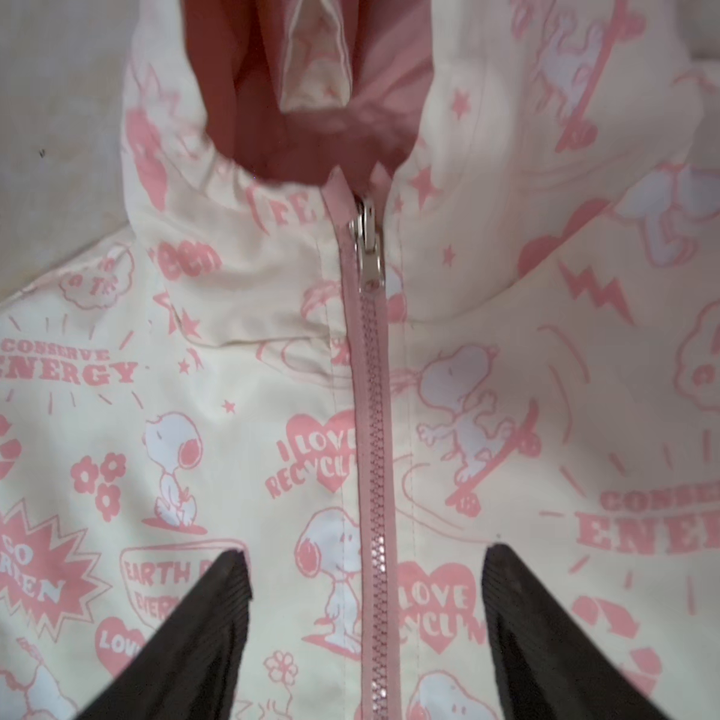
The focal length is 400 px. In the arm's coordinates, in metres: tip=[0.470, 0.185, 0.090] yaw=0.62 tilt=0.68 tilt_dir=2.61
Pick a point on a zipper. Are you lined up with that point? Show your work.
Zipper: pixel (371, 435)
Going straight down, the gripper lands at: (410, 525)
Error right in the picture ≈ -0.015 m
Error up in the picture ≈ 0.031 m
Picture right, in the arm's axes = (cos(yaw), sin(yaw)) = (cos(0.62), sin(0.62)) = (0.814, 0.581)
Picture up, in the arm's axes = (-sin(yaw), cos(yaw)) = (-0.581, 0.814)
Move = error right × picture right + error up × picture up = -0.015 × (0.814, 0.581) + 0.031 × (-0.581, 0.814) = (-0.030, 0.017) m
Goal = tip + move = (0.470, 0.185) + (-0.030, 0.017) = (0.440, 0.202) m
Length of the move = √((-0.030)² + 0.017²) = 0.034 m
Lined up (within 0.02 m)? 0.034 ≥ 0.02, so no
